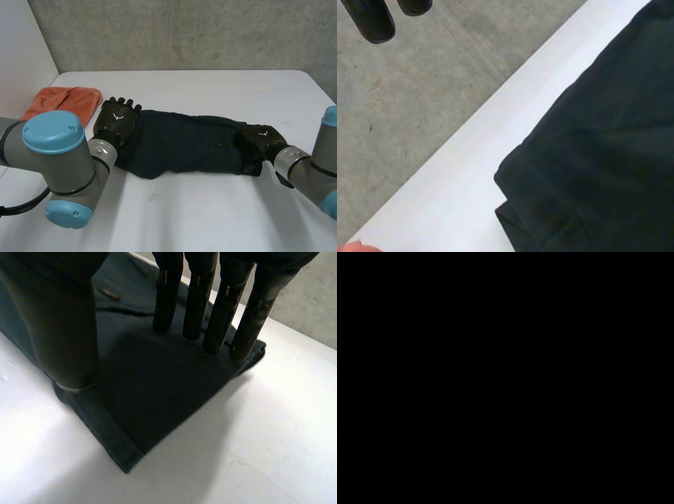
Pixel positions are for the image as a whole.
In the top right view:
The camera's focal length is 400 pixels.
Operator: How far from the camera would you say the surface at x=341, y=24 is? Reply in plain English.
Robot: The camera is separated from the surface at x=341, y=24 by 23.9 inches.
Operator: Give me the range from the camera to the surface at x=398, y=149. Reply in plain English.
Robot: As far as I can tell, the surface at x=398, y=149 is 25.8 inches from the camera.
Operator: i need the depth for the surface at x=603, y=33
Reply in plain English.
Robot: Seen from the camera, the surface at x=603, y=33 lies at a depth of 20.4 inches.
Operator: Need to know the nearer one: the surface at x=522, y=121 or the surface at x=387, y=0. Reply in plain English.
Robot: Of the surface at x=522, y=121 and the surface at x=387, y=0, the shallower in depth is the surface at x=522, y=121.
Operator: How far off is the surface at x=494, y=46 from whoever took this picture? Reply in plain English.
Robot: The surface at x=494, y=46 lies at roughly 27.0 inches from the camera.
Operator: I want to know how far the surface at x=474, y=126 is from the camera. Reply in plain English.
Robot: The image puts the surface at x=474, y=126 at a depth of 24.6 inches.
